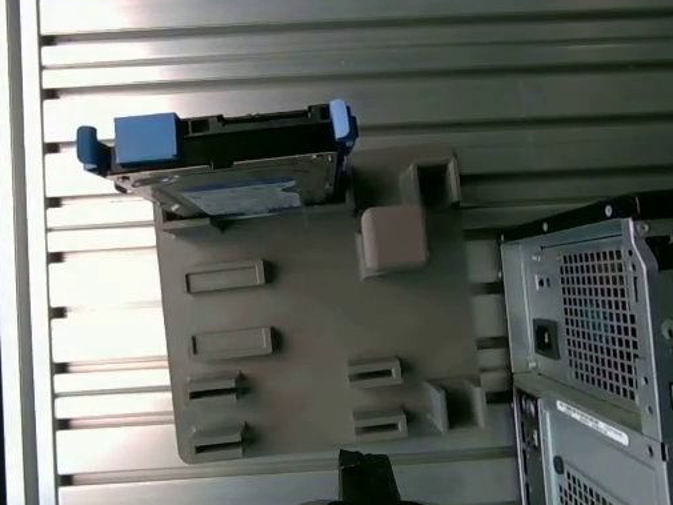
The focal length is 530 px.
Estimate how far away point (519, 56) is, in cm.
38.9
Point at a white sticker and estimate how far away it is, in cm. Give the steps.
Position in the image: (260, 197)
Edges: (194, 204), (298, 193)
Apparent size = sqrt((298 - 194)^2 + (204 - 193)^2) = 105 px
Physical size ≈ 5.9 cm
Depth = focal length * physical size / apparent size = 530 * 5.9 / 105 = 29.8 cm
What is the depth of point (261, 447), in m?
0.37
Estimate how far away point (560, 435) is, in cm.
30.3
